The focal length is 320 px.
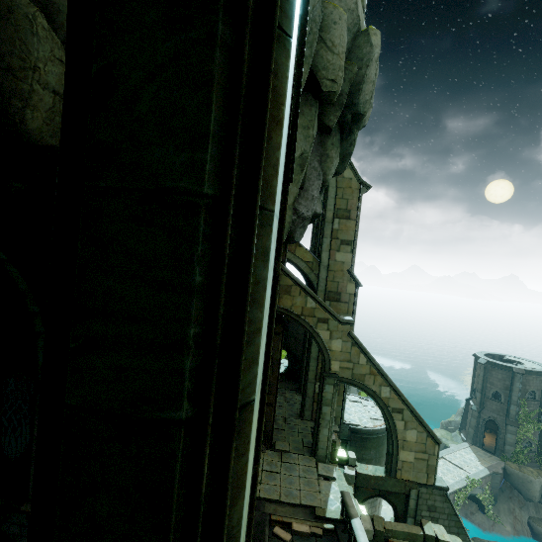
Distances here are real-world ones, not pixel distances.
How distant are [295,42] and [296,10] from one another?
183 millimetres

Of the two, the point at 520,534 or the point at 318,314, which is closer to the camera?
the point at 318,314

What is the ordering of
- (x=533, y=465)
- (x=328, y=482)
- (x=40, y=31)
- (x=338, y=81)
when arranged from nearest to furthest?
(x=40, y=31), (x=338, y=81), (x=328, y=482), (x=533, y=465)

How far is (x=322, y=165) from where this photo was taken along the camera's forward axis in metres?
13.7

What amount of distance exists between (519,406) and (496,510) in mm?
10413

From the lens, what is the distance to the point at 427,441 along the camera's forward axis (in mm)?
16394

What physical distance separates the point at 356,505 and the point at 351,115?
55.6 ft

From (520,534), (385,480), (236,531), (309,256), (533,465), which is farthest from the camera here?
(533,465)

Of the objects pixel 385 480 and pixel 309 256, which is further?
pixel 309 256

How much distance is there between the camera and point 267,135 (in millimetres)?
1217

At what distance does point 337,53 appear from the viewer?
424 inches

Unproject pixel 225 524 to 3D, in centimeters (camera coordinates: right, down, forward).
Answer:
(-18, 98, 122)

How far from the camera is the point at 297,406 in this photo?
892 inches

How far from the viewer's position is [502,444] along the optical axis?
34560mm

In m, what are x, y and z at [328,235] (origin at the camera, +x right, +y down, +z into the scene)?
(3.71, -2.26, 20.55)

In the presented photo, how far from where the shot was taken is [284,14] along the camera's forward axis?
121 centimetres

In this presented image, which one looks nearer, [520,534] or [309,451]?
[309,451]

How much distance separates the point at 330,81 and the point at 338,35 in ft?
4.59

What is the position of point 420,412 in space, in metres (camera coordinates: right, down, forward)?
(35.86, 34.05, 77.04)

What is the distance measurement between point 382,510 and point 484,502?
14.1 meters

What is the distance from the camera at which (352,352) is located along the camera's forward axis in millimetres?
16508

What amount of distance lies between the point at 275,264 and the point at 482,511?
140 feet

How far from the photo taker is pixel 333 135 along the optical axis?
1362 cm
